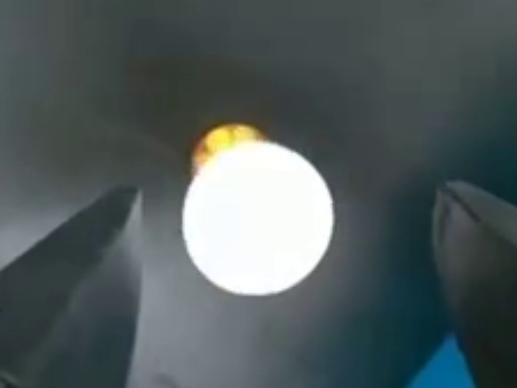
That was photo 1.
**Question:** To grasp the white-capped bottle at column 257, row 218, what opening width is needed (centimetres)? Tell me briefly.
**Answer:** The breadth of the white-capped bottle at column 257, row 218 is about 3 cm.

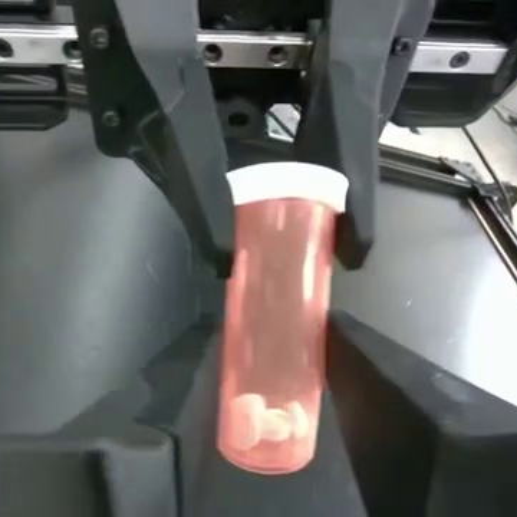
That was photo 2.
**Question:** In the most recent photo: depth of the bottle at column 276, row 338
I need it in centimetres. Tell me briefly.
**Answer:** The camera is separated from the bottle at column 276, row 338 by 10 cm.

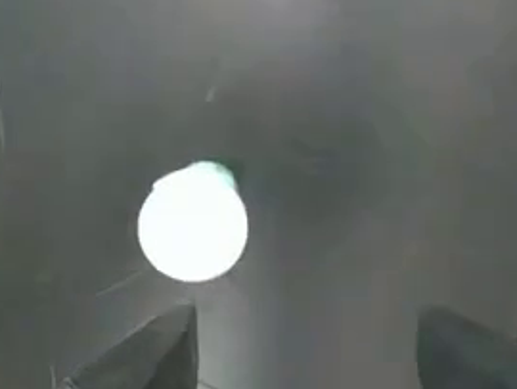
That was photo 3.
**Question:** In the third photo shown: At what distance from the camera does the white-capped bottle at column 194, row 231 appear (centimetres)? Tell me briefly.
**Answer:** Along the camera's viewing axis, the white-capped bottle at column 194, row 231 is 16 cm out.

